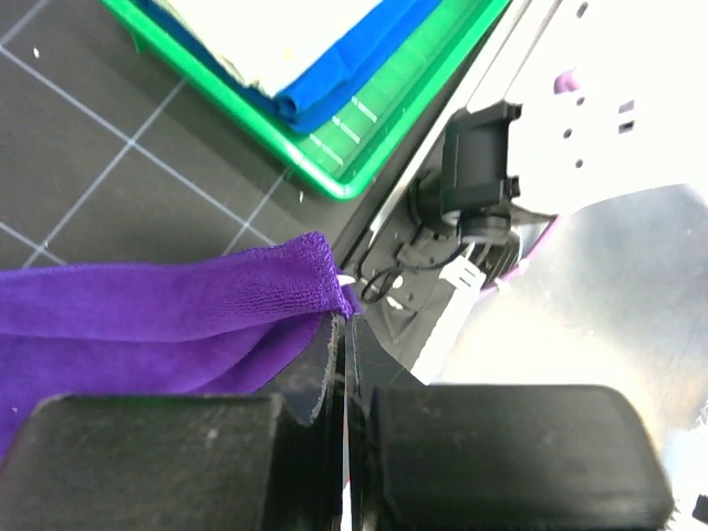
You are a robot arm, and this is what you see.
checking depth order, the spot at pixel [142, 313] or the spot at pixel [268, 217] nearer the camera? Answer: the spot at pixel [142, 313]
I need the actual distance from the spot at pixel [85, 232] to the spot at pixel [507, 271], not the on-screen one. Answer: about 0.377 m
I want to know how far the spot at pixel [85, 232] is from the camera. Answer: about 0.326 m
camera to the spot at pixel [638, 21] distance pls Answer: about 0.494 m
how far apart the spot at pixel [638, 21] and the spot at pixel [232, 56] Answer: about 0.469 m
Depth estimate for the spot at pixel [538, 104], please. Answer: about 0.250 m
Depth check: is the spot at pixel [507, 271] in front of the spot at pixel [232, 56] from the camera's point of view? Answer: no
